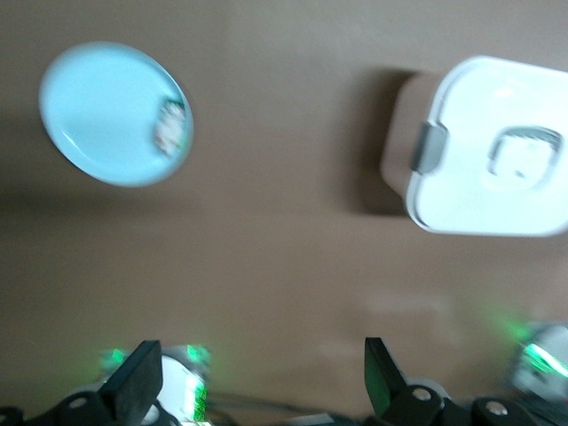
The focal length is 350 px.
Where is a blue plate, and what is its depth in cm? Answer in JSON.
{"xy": [103, 92], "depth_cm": 46.5}
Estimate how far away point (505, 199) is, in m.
0.509
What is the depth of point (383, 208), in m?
0.648
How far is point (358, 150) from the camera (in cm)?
58.9
